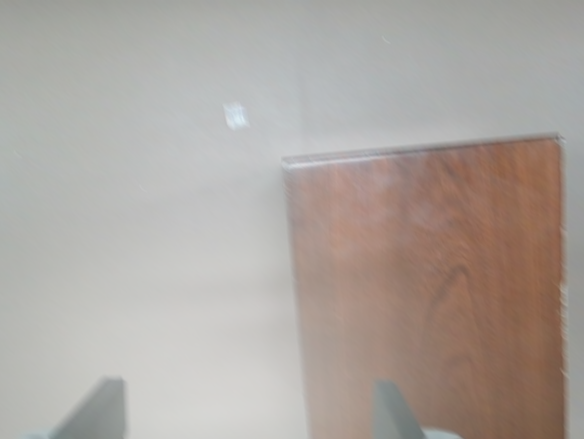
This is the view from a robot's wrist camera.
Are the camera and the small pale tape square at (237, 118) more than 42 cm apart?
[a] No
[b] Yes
b
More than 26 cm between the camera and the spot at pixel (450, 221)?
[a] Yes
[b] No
a
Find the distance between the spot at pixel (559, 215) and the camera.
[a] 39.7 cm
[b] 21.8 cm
a
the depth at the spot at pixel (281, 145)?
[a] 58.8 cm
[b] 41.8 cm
a
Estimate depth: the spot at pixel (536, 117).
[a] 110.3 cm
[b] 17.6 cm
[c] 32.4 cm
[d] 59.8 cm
d
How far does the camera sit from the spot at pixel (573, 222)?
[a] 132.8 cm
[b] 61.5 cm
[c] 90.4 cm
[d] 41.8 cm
b
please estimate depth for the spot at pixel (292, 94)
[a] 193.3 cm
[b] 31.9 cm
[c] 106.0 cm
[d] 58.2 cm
d
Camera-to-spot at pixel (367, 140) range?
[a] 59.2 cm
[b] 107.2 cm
a
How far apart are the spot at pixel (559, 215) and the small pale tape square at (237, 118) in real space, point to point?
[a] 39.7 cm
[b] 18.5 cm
a
